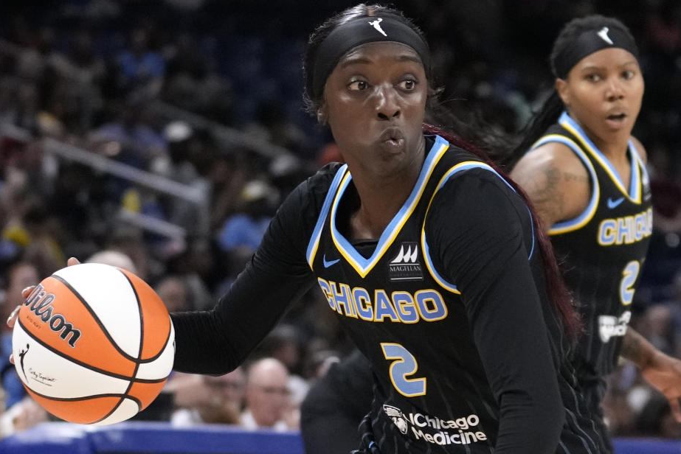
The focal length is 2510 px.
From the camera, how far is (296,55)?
1088 inches

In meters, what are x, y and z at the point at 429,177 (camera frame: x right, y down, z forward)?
(0.19, -0.10, 5.23)

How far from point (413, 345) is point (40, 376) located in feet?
2.95

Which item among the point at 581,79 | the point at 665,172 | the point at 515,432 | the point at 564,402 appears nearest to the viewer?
the point at 515,432

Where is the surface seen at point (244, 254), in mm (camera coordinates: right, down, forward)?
(-696, 201, 18228)

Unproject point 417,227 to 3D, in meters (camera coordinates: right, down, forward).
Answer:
(0.16, 0.00, 5.19)

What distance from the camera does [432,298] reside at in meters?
5.14

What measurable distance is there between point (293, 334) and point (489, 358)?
1048 cm

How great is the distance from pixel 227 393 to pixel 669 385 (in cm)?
404

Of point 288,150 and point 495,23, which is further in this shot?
point 495,23

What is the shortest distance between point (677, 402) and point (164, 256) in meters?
10.6

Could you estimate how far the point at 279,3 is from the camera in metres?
28.9

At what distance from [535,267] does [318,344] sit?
34.0 feet

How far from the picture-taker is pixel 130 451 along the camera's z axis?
853 cm

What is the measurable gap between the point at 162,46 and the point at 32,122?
4732 millimetres

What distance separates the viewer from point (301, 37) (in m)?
28.5

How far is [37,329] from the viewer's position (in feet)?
18.7

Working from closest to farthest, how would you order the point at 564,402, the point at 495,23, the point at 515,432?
the point at 515,432 → the point at 564,402 → the point at 495,23

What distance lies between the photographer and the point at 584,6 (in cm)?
3137

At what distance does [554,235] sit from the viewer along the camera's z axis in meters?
7.67

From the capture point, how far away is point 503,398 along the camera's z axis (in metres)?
4.71

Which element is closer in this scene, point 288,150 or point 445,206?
point 445,206

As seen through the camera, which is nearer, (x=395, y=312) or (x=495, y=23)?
(x=395, y=312)
